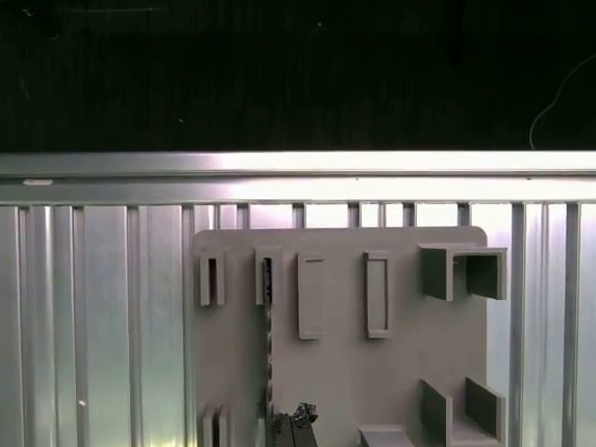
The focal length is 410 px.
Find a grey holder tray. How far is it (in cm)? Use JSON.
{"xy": [379, 309], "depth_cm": 28.3}
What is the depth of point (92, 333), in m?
0.298
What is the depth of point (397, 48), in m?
1.079
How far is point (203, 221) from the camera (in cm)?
29.6
